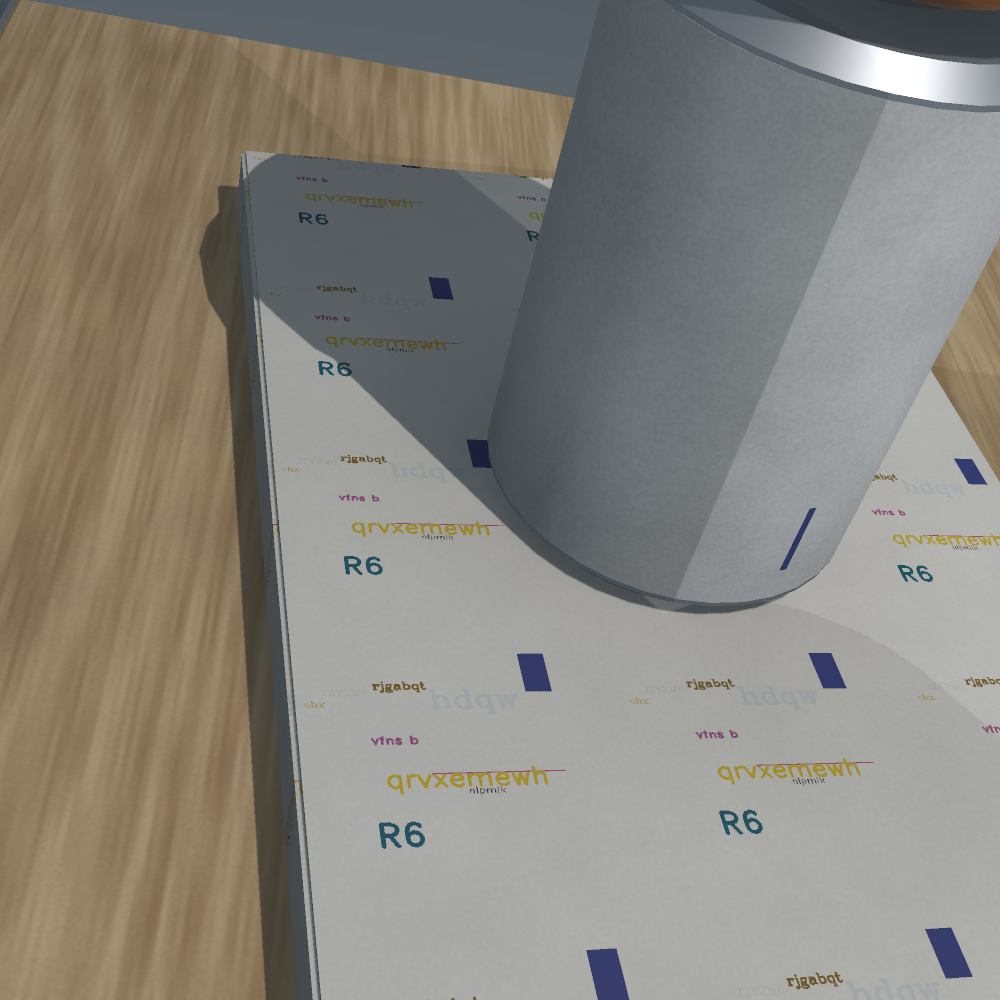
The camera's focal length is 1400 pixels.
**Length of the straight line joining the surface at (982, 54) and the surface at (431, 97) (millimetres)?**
Around 250 mm.

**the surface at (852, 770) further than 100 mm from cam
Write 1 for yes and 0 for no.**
1

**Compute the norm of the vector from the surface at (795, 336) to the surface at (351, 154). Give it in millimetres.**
Straight line: 205 mm.

